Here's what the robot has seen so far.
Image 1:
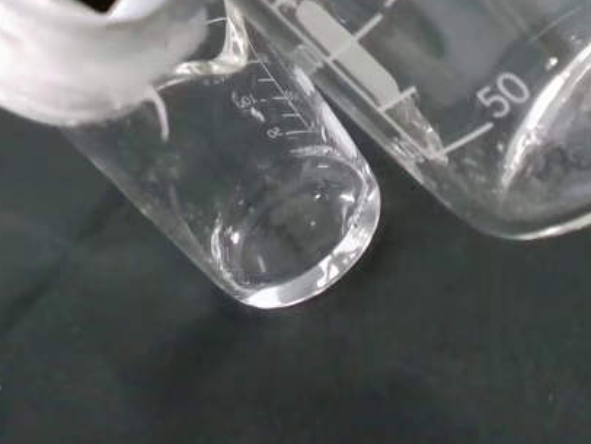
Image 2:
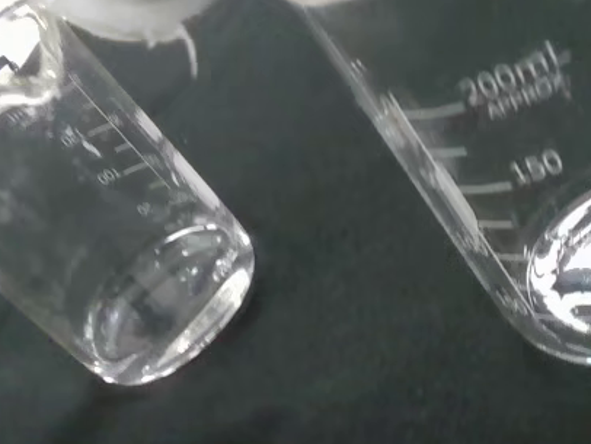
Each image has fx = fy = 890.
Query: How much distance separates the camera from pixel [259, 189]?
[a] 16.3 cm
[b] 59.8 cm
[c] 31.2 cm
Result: [c] 31.2 cm
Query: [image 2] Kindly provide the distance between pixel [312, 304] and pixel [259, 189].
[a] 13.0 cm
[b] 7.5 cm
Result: [b] 7.5 cm
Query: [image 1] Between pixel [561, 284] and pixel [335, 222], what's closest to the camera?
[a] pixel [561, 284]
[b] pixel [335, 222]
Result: [a] pixel [561, 284]
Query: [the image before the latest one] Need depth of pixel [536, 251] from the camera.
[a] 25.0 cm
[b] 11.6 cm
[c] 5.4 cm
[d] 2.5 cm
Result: [a] 25.0 cm
